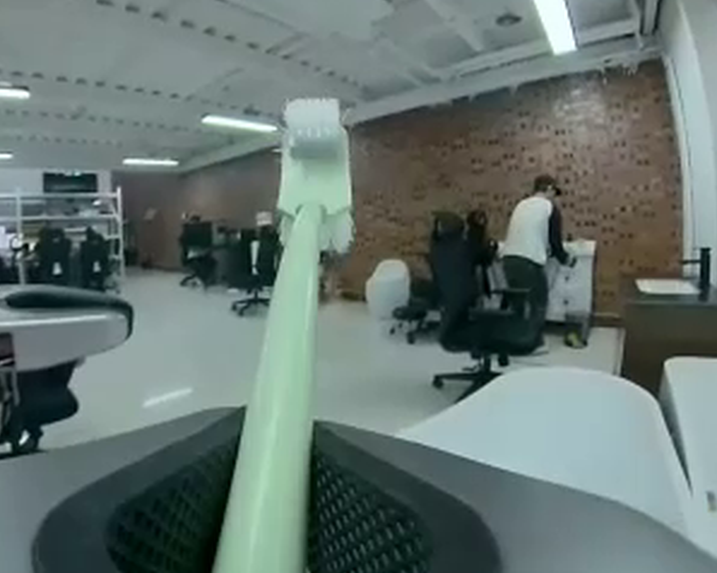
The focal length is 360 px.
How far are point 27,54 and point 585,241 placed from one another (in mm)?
6752

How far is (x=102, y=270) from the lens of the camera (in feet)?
19.583

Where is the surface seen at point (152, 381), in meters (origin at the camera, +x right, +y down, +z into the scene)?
(-1.730, 0.891, 2.833)

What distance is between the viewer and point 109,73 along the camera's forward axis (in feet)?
11.493

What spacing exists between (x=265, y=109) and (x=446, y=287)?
5027mm

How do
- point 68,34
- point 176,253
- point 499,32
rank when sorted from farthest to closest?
point 176,253 > point 499,32 > point 68,34

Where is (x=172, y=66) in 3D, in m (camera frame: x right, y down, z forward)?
(-2.295, -2.802, 3.660)

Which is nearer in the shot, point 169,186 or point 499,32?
point 499,32

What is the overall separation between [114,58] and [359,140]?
387.7cm

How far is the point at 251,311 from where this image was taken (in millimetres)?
5327

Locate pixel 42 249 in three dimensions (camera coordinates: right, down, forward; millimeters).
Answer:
(-5440, -454, 4802)

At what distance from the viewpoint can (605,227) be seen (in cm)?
400.1

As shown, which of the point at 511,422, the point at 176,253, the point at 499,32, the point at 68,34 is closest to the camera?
the point at 511,422

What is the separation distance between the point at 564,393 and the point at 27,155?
27.941ft

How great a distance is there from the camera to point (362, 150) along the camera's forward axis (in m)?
5.647

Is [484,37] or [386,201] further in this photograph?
[386,201]

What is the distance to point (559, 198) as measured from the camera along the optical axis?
4219 mm

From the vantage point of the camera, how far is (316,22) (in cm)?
274.7

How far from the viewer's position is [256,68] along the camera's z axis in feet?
12.728

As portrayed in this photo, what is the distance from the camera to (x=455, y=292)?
252.5 cm

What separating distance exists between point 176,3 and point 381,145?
3.646 meters

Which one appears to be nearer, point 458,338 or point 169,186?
point 458,338

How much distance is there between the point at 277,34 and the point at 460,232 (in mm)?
2909
